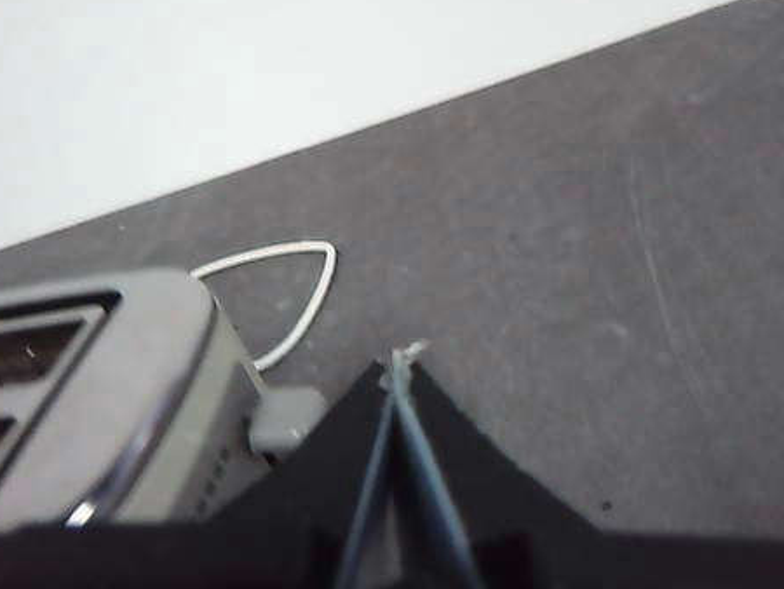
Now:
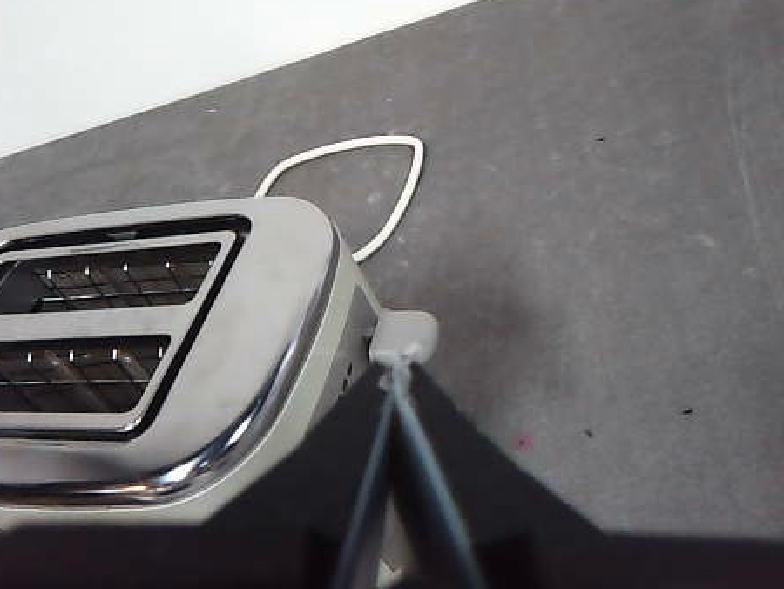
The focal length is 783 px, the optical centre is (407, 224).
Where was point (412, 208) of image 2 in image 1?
[322, 312]
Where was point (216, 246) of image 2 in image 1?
[81, 323]
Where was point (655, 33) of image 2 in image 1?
[561, 141]
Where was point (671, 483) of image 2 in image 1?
hidden
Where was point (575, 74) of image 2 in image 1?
[486, 179]
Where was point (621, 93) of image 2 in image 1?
[530, 194]
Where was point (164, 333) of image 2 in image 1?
[11, 416]
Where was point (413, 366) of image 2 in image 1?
on the gripper
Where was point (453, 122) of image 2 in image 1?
[367, 228]
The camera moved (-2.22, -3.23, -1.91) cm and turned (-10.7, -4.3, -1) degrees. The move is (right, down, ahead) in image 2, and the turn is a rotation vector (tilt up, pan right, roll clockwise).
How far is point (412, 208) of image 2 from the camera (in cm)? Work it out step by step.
Same point in image 1: (322, 312)
Lens distortion: small
Corrected for the turn = (322, 312) rotated by (10.7, 4.3, 1) degrees = (381, 164)
Parallax in y = 164 - 208 = -44 px
Pixels from centre = 164 - 224 = -60 px
Depth = (focal length × move down - pixels from centre × move ahead) / parallax = (783 × (-3.23) - (-60) × (-1.91)) / (-44) = (-2529.09 - 114.6) / (-44) = -2643.69 / (-44) = 60.1 cm
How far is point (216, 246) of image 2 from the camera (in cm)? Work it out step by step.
Same point in image 1: (81, 323)
Lens distortion: small
Corrected for the turn = (81, 323) rotated by (10.7, 4.3, 1) degrees = (149, 170)
Parallax in y = 170 - 246 = -76 px
Pixels from centre = 170 - 224 = -54 px
Depth = (focal length × move down - pixels from centre × move ahead) / parallax = (783 × (-3.23) - (-54) × (-1.91)) / (-76) = (-2529.09 - 103.14) / (-76) = -2632.23 / (-76) = 34.6 cm
